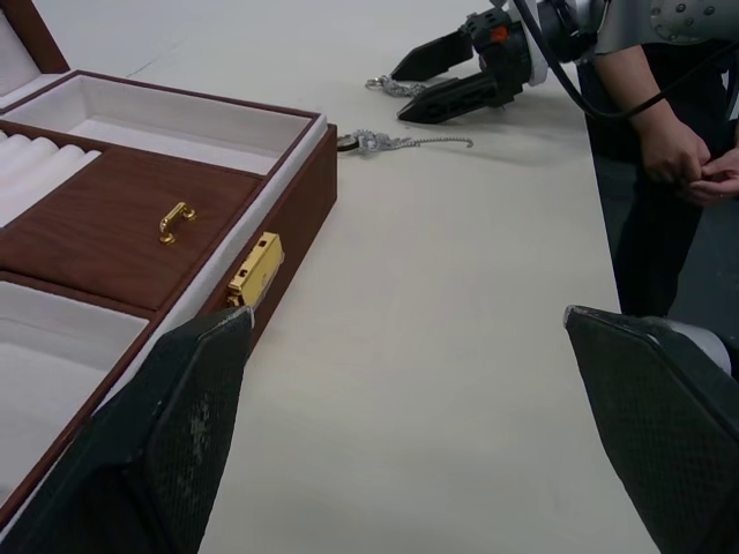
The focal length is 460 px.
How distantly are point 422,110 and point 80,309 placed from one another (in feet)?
0.94

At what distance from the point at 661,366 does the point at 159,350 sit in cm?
7.9

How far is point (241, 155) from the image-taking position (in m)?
0.25

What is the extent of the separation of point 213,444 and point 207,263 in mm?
98

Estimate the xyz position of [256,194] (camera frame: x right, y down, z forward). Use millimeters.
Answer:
(-48, -34, 193)

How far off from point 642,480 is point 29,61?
36.1 centimetres

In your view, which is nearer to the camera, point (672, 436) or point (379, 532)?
point (672, 436)

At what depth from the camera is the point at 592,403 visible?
91 millimetres

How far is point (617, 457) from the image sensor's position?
81 millimetres

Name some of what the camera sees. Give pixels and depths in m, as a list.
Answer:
- gold clasp [252, 268]: 0.175 m
- small gold handle [172, 218]: 0.172 m

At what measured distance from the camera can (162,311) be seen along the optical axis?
0.484 ft

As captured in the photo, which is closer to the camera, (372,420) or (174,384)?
(174,384)

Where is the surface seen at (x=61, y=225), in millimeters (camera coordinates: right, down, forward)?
(-119, -19, 173)

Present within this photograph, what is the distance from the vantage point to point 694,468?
0.207 ft

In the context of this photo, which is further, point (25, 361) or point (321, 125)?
point (321, 125)

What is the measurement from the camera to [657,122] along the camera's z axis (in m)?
0.76

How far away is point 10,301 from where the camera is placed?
0.16 metres

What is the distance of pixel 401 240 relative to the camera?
0.27 meters
